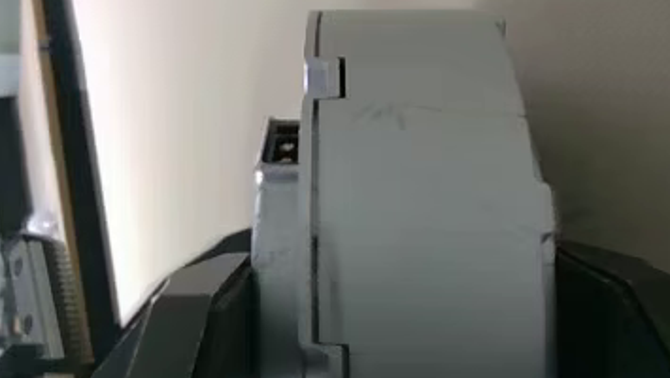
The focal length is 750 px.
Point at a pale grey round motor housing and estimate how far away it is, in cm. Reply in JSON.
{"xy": [406, 220], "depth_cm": 8.1}
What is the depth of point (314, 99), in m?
0.092
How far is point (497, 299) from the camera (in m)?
0.078
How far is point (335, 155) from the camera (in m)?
0.086
